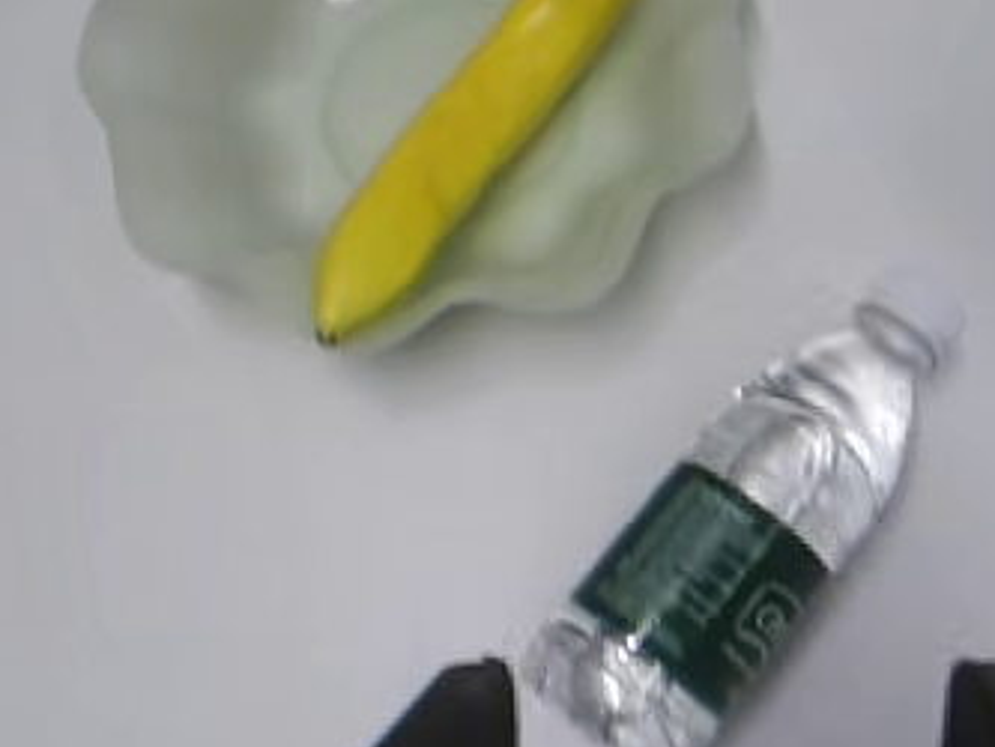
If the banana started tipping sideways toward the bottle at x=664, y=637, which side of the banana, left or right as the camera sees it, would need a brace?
right
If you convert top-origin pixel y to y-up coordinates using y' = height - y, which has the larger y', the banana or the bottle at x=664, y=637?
the banana
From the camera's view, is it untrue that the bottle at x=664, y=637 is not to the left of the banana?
no
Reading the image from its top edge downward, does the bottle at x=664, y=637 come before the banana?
no
